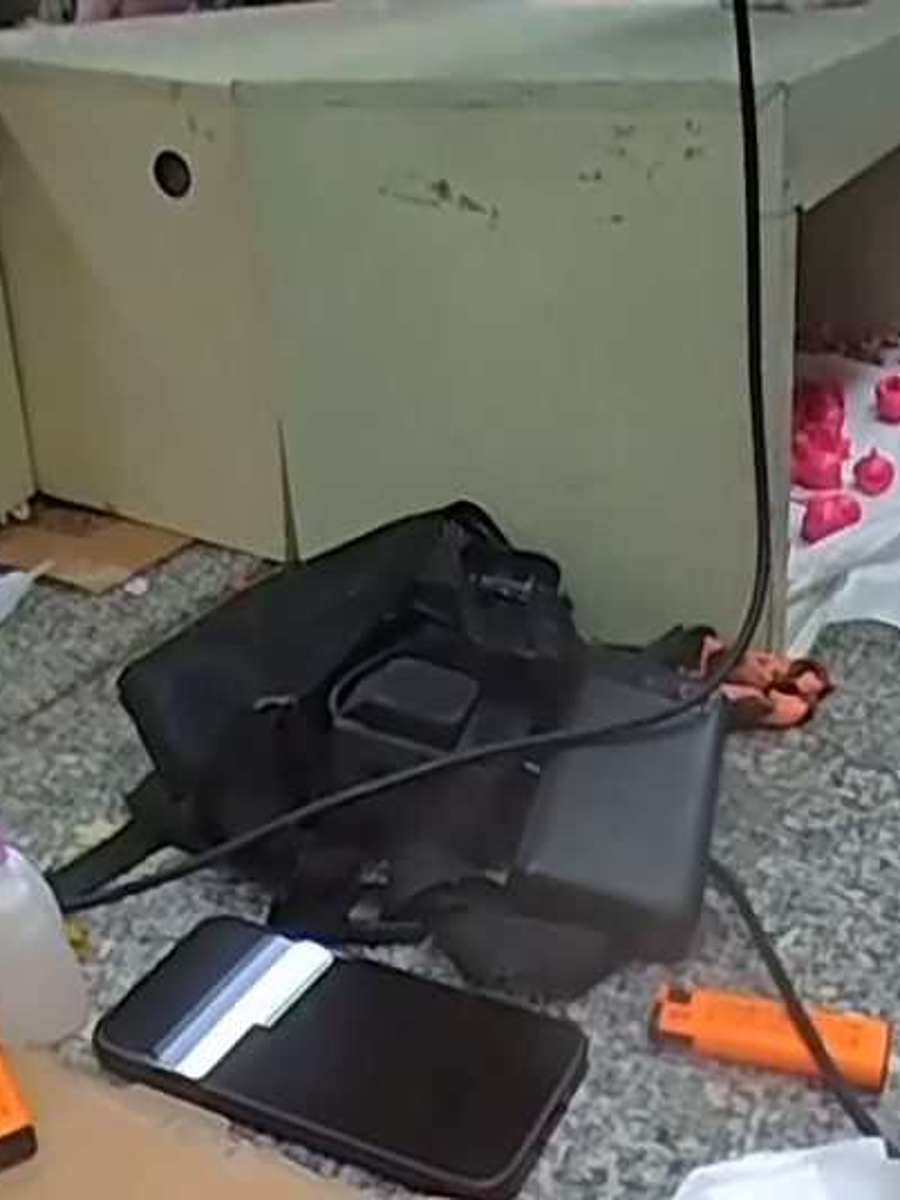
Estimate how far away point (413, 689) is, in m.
0.612
